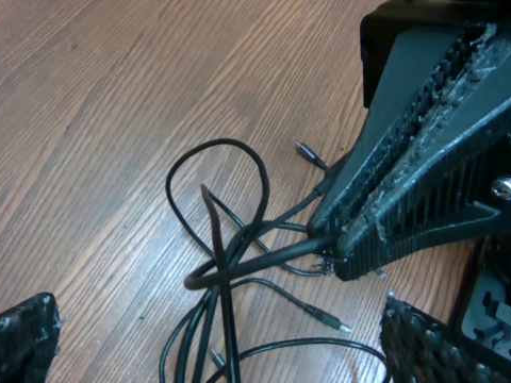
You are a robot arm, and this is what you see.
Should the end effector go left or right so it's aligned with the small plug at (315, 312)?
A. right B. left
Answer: A
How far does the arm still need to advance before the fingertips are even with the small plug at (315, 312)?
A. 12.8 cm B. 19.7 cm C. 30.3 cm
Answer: B
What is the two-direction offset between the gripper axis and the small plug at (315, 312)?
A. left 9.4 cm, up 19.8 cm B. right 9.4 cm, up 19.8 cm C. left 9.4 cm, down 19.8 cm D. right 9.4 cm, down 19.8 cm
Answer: D
